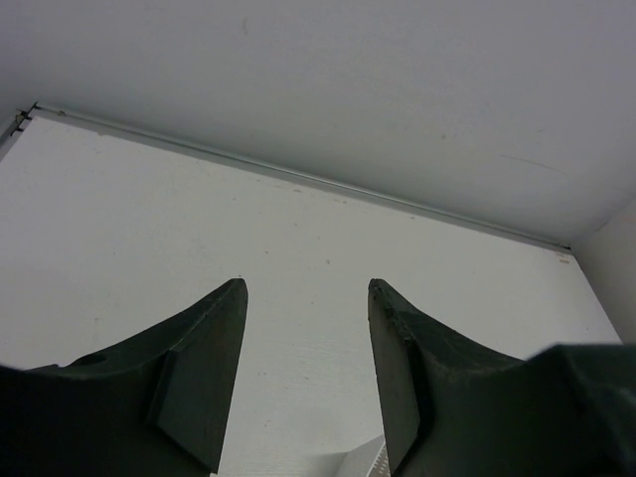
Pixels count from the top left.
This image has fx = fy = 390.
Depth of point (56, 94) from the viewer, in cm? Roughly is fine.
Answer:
About 63 centimetres from the camera.
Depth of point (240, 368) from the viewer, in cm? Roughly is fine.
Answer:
About 46 centimetres from the camera.
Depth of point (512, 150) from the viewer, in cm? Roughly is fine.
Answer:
About 76 centimetres from the camera.
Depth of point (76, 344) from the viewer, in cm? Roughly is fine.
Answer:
About 41 centimetres from the camera.
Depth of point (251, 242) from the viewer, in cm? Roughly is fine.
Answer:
About 58 centimetres from the camera.
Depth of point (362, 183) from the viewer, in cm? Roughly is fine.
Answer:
About 80 centimetres from the camera.
